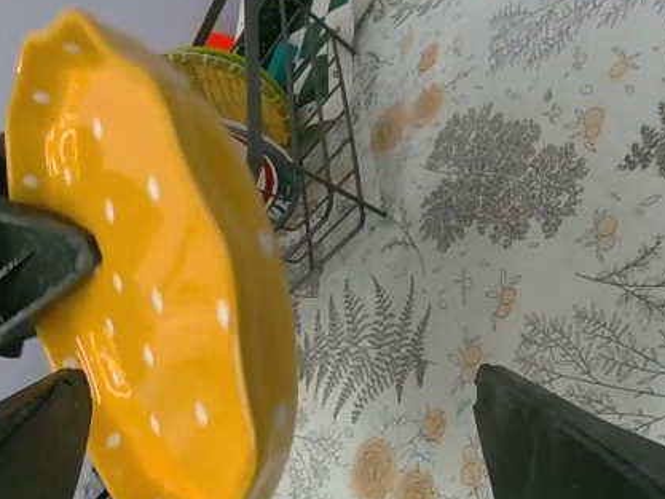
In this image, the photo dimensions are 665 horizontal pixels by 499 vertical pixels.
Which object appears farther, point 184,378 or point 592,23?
point 592,23

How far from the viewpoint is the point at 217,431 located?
22.2 cm

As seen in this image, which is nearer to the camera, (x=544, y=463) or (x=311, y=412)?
(x=544, y=463)

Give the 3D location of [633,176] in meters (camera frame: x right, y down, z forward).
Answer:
(0.133, -0.032, 0.318)

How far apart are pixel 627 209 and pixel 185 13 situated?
72.7 centimetres

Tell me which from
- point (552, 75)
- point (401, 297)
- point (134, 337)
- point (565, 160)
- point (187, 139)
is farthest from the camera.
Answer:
point (401, 297)

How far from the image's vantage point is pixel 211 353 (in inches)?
8.39

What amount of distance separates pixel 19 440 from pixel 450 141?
0.370 m

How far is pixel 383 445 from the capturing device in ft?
1.324

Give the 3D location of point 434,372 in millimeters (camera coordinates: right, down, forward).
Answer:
(56, 69, 386)

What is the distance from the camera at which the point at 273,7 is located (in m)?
0.690

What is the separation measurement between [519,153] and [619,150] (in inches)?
2.48

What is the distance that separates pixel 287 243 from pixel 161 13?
45.9 cm

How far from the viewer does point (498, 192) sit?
0.388 m

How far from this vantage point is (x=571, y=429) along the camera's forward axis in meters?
0.100

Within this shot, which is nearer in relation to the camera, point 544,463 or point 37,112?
point 544,463

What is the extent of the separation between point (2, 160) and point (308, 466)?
27.2 cm

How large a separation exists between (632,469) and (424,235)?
34.7 cm

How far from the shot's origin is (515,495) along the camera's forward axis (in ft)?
0.399

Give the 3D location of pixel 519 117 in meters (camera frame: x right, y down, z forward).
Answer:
(0.102, -0.072, 0.392)

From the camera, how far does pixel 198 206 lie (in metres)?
0.169

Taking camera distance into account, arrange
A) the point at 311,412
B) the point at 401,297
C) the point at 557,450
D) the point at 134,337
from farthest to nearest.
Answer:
1. the point at 311,412
2. the point at 401,297
3. the point at 134,337
4. the point at 557,450

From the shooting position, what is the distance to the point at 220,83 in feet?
1.748
